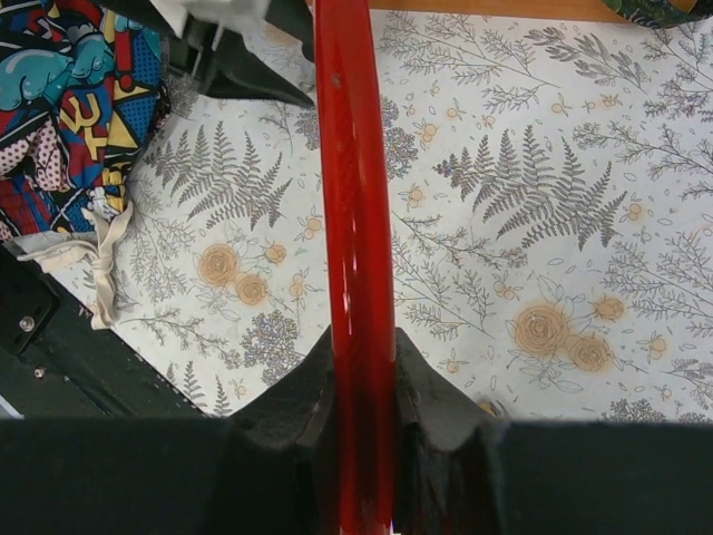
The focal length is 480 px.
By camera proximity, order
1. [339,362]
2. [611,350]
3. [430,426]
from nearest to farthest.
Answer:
[430,426], [339,362], [611,350]

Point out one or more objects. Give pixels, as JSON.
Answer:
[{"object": "cable", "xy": [350, 201]}]

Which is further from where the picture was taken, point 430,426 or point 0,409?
point 0,409

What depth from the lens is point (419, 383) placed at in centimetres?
9.4

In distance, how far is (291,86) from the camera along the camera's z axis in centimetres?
33.8

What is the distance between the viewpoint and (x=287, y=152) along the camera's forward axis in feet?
1.481

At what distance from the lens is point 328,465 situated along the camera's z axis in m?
0.080

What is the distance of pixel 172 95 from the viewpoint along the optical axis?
1.593 ft

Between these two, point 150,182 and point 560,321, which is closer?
point 560,321

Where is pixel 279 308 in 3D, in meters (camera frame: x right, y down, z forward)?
(-0.069, 0.037, 0.435)

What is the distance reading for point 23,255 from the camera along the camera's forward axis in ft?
1.624

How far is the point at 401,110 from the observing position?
433 mm

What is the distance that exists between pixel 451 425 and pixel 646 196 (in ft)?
1.272

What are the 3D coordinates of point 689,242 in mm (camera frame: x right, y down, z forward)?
(263, -20, 371)

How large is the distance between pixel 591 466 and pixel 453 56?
452 millimetres

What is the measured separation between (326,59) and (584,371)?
13.98 inches

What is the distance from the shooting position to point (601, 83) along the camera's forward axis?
400mm

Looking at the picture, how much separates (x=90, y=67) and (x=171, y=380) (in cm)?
29.2
